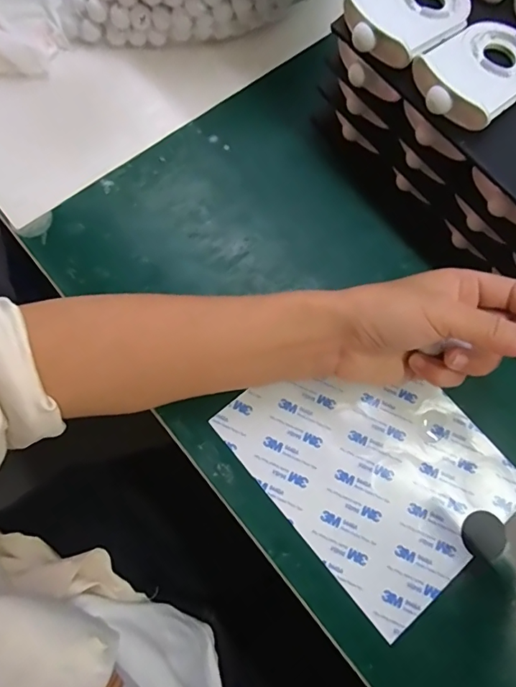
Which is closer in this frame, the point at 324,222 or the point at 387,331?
the point at 387,331

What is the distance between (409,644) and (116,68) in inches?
18.80

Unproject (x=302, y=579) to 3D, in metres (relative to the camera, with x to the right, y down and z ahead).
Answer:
(0.027, 0.146, 0.291)

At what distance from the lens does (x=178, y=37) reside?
1.307 ft

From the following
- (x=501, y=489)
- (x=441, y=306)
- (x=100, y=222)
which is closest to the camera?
(x=441, y=306)

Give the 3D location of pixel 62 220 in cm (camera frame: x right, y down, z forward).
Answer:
(-14.5, -9.2, 36.1)

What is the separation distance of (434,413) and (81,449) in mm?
356

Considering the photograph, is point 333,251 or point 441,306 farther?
point 333,251

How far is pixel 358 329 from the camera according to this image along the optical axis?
0.853 ft

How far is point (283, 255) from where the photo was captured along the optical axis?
1.180 feet

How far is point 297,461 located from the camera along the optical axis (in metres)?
0.311

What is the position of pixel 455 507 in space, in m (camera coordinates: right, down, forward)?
(0.129, 0.107, 0.305)

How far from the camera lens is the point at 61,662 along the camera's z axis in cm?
23.1

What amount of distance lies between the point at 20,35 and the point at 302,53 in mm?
228

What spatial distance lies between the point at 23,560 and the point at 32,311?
24.0 cm

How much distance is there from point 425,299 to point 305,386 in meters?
0.109

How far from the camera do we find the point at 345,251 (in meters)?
0.369

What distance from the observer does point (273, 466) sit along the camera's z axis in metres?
0.309

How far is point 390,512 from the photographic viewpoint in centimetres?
30.2

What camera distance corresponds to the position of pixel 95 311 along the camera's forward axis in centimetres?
27.9

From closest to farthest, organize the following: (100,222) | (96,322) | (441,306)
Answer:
(441,306)
(96,322)
(100,222)

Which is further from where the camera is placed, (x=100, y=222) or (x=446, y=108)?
(x=100, y=222)

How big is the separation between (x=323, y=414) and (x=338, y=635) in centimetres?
13.3
